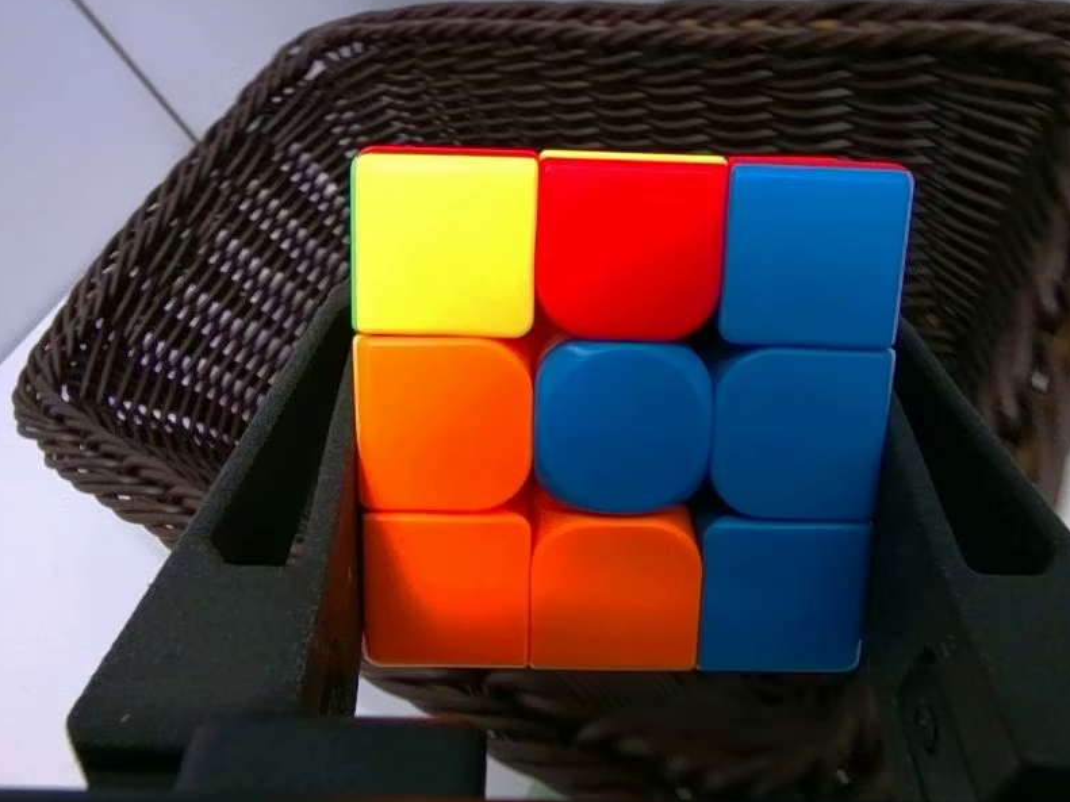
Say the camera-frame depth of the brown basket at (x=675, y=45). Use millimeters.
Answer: 258
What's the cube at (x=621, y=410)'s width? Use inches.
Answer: 0.8
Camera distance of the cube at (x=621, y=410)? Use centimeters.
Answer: 9.6
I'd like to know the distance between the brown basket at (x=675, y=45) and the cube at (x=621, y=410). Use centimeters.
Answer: 19.1
